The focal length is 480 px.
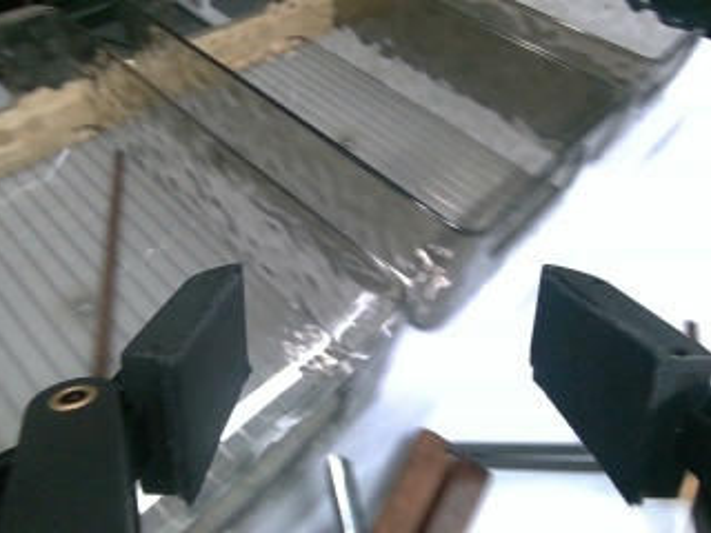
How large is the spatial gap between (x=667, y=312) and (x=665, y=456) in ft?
0.77

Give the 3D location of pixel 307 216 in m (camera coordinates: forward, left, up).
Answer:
(0.186, 0.018, 0.019)

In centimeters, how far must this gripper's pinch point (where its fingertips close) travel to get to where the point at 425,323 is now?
13.3

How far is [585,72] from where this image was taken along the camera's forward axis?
0.27 metres

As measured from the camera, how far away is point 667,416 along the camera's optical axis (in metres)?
0.07

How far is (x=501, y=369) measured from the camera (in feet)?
0.78

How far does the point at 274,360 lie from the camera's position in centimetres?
22.5

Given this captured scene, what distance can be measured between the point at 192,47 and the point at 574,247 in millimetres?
242

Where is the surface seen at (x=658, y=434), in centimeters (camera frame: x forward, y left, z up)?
(7.1, -4.4, -2.4)

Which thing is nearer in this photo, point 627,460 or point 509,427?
point 627,460

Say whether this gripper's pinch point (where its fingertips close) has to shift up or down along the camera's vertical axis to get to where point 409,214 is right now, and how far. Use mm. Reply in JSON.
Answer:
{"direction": "up", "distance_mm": 29}

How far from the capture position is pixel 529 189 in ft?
0.67

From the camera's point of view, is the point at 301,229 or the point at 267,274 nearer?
the point at 301,229

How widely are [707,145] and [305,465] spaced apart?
37.9cm

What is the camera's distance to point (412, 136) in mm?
336

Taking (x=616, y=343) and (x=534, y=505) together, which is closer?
(x=616, y=343)

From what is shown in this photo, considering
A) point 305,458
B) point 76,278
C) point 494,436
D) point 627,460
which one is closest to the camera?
point 627,460

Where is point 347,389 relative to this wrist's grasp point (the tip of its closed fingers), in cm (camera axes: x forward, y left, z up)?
(5.1, 1.0, -3.5)

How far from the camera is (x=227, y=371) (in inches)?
3.44

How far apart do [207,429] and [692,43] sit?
15.69 inches

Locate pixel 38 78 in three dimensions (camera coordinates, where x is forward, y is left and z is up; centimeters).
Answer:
(26.9, 18.0, 10.7)

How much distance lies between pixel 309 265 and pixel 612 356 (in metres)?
0.15

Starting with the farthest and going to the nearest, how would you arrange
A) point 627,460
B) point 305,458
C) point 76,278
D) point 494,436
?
point 76,278
point 494,436
point 305,458
point 627,460

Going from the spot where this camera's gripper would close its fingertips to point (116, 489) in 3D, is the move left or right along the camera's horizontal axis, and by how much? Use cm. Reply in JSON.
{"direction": "left", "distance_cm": 3.3}

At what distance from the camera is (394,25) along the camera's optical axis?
0.36m

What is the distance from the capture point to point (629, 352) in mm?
73
